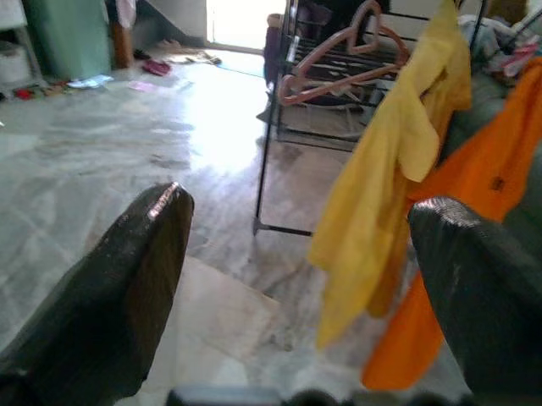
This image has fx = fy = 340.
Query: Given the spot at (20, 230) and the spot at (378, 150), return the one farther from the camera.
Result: It would be the spot at (20, 230).
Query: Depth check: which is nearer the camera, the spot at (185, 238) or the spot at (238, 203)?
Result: The nearer one is the spot at (185, 238).
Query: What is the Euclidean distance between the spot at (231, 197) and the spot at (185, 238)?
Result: My estimate is 126.4 cm.
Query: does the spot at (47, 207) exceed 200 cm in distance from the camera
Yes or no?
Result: no
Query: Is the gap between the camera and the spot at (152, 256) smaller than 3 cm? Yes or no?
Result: no
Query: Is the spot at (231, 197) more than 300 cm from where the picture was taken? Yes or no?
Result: no
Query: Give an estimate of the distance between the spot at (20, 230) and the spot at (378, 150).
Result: ~114.4 cm
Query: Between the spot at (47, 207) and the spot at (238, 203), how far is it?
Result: Just about 66.5 cm.
